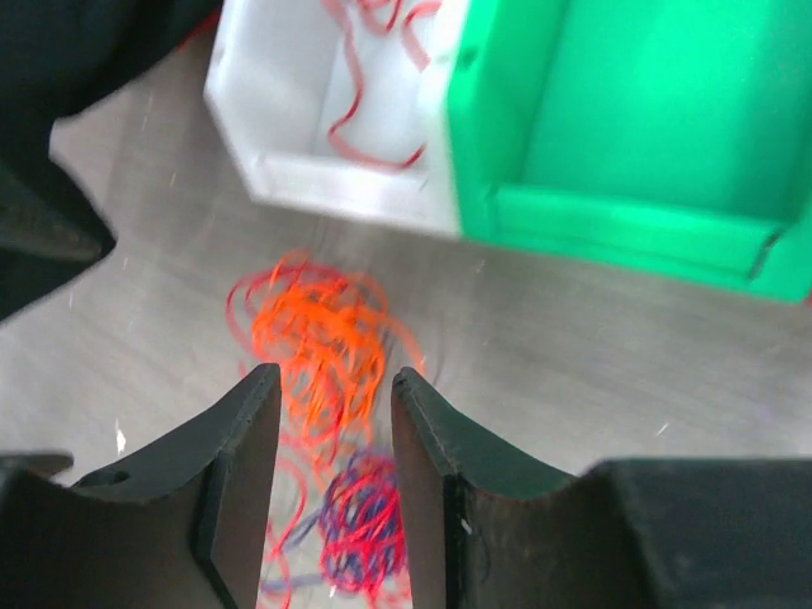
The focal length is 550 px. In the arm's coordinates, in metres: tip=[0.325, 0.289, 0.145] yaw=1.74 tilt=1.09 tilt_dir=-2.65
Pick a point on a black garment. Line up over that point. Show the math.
Black garment: pixel (34, 57)
Where the gripper would land: (477, 378)
Gap right in the picture ≈ -0.166 m
Gap up in the picture ≈ 0.149 m
Picture right, in the arm's axes = (cos(yaw), sin(yaw)) = (cos(1.74), sin(1.74)) = (-0.168, 0.986)
Picture up, in the arm's axes = (-sin(yaw), cos(yaw)) = (-0.986, -0.168)
Move = gap right · picture right + gap up · picture up = -0.166 · (-0.168, 0.986) + 0.149 · (-0.986, -0.168) = (-0.119, -0.189) m
Target = tip + move = (0.325, 0.289) + (-0.119, -0.189) = (0.206, 0.100) m
Length of the move = √((-0.119)² + (-0.189)²) = 0.223 m
Lined up before moving (within 0.02 m)? 0.223 ≥ 0.02, so no
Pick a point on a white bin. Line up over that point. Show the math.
White bin: pixel (281, 85)
Where the gripper would land: (477, 378)
Gap right in the picture ≈ -0.083 m
Gap up in the picture ≈ 0.150 m
Picture right, in the arm's axes = (cos(yaw), sin(yaw)) = (cos(1.74), sin(1.74)) = (-0.168, 0.986)
Picture up, in the arm's axes = (-sin(yaw), cos(yaw)) = (-0.986, -0.168)
Move = gap right · picture right + gap up · picture up = -0.083 · (-0.168, 0.986) + 0.150 · (-0.986, -0.168) = (-0.134, -0.107) m
Target = tip + move = (0.325, 0.289) + (-0.134, -0.107) = (0.191, 0.182) m
Length of the move = √((-0.134)² + (-0.107)²) = 0.171 m
Lined up before moving (within 0.02 m)? 0.171 ≥ 0.02, so no
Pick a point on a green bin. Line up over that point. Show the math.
Green bin: pixel (669, 123)
Where the gripper would land: (477, 378)
Gap right in the picture ≈ 0.086 m
Gap up in the picture ≈ 0.104 m
Picture right, in the arm's axes = (cos(yaw), sin(yaw)) = (cos(1.74), sin(1.74)) = (-0.168, 0.986)
Picture up, in the arm's axes = (-sin(yaw), cos(yaw)) = (-0.986, -0.168)
Move = gap right · picture right + gap up · picture up = 0.086 · (-0.168, 0.986) + 0.104 · (-0.986, -0.168) = (-0.117, 0.067) m
Target = tip + move = (0.325, 0.289) + (-0.117, 0.067) = (0.208, 0.356) m
Length of the move = √((-0.117)² + 0.067²) = 0.135 m
Lined up before moving (within 0.02 m)? 0.135 ≥ 0.02, so no
